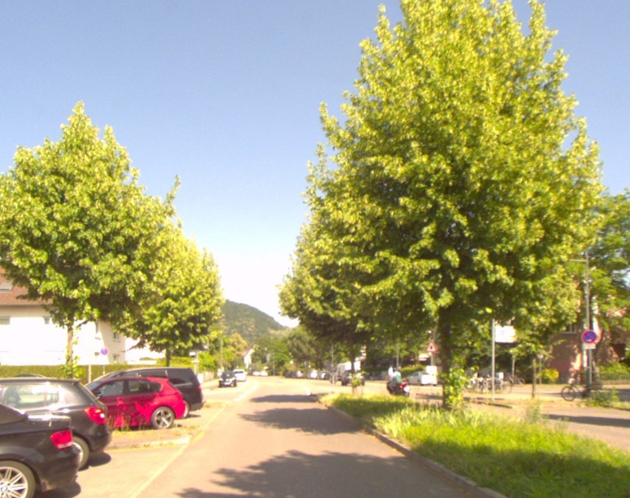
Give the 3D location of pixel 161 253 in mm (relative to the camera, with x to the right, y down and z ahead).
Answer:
(-3404, 98, 11302)

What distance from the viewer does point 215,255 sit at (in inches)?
885

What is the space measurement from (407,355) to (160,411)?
213 ft

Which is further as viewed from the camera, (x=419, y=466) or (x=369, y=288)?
(x=369, y=288)

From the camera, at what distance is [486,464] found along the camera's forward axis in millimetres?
6941

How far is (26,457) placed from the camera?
5044mm

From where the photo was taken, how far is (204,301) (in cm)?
2132

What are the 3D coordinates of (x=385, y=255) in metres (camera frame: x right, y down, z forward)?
(1.24, 0.18, 10.02)

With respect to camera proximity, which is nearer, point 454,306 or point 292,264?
point 454,306

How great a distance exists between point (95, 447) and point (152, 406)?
5.21m

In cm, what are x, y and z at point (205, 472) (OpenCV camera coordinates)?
(-182, 363, 784)

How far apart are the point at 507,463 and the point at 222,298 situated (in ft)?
54.5

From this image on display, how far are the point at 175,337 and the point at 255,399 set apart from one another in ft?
23.6

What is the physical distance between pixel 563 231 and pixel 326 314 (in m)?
11.2

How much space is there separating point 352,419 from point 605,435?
19.9ft

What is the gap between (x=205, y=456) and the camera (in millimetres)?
9375

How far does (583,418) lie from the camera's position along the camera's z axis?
55.2ft

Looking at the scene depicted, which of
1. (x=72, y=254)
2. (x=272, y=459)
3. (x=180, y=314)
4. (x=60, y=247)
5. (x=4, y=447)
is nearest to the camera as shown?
(x=4, y=447)

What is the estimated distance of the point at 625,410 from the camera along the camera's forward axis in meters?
20.6

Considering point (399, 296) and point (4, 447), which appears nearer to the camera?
point (4, 447)

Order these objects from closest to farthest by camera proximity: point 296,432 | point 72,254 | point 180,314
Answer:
point 72,254
point 296,432
point 180,314

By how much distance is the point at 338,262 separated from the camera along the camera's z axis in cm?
1167

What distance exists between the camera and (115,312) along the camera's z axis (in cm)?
1048
